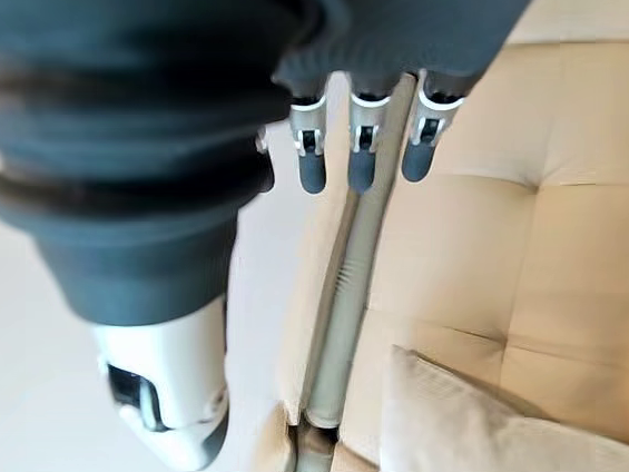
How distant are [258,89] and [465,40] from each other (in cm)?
4.4

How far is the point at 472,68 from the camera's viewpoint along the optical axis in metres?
0.08

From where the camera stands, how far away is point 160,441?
10.0 cm

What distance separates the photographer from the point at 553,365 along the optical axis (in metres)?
0.44

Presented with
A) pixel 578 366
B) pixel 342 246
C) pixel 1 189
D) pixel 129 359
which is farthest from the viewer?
pixel 342 246

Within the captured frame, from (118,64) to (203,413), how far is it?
93 millimetres

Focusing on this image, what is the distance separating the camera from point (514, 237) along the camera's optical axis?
1.630 feet

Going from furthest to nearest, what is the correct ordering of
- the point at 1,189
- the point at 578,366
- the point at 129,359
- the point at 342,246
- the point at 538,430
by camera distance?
the point at 342,246 → the point at 578,366 → the point at 538,430 → the point at 129,359 → the point at 1,189

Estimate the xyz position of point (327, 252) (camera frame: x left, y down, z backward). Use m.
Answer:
(-0.024, 0.030, -0.649)

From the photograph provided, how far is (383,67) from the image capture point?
0.08 metres

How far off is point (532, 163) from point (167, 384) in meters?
0.56

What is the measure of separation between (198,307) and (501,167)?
0.55 meters

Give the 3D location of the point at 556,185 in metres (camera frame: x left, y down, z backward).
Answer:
(-0.316, -0.065, -0.492)

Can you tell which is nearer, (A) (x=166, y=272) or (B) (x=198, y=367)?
(A) (x=166, y=272)

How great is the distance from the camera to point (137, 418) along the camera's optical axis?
0.10 m

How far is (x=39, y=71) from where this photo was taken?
48 mm

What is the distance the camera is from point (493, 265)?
500 mm

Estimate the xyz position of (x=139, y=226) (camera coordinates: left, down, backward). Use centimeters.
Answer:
(3.0, -0.2, -5.9)

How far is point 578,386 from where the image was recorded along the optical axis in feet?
1.38

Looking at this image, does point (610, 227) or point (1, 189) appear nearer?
point (1, 189)

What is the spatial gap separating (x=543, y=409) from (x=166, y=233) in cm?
51.9

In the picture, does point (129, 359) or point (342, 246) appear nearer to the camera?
point (129, 359)

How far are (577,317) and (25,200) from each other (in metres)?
0.54
